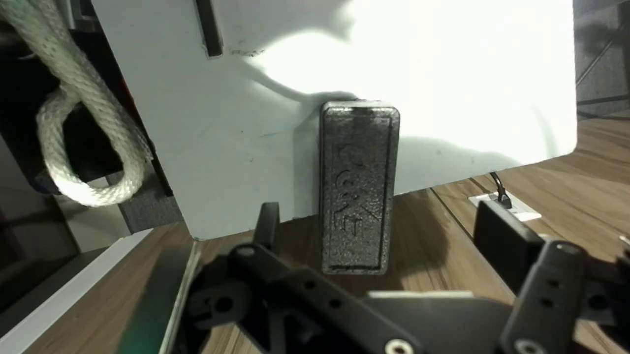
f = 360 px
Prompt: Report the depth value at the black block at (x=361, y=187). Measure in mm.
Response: 242 mm.

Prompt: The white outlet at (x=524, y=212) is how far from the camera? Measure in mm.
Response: 709 mm.

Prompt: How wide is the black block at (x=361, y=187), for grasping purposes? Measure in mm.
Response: 49 mm.

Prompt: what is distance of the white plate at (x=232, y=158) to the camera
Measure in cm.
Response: 27.7 cm.

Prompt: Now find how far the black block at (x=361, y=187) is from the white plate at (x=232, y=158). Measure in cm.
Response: 10.3 cm.

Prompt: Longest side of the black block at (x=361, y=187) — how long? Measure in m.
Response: 0.124 m.

